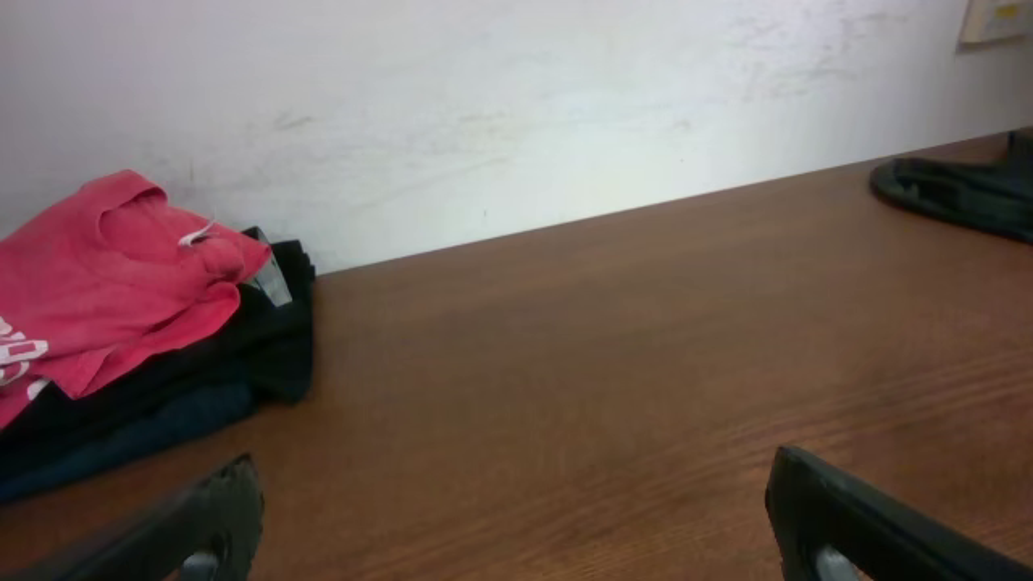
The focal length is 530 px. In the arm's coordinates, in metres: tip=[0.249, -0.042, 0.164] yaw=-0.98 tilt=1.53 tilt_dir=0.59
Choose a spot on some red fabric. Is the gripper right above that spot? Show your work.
Red fabric: pixel (117, 296)
Going straight down, the gripper lands: below the picture
Offset right in the picture: about -0.293 m
Offset up in the picture: about 0.256 m
Picture right, in the arm's axes = (cos(yaw), sin(yaw)) = (cos(-0.98), sin(-0.98)) = (0.557, -0.830)
Picture up, in the arm's axes = (-sin(yaw), cos(yaw)) = (0.830, 0.557)
Move = offset right * picture right + offset up * picture up = -0.293 * (0.557, -0.830) + 0.256 * (0.830, 0.557) = (0.049, 0.386) m
Goal = tip + move = (0.249, -0.042) + (0.049, 0.386) = (0.298, 0.344) m
Length of the move = sqrt(0.049^2 + 0.386^2) = 0.389 m
Lined up (within 0.02 m)? 0.389 >= 0.02, so no
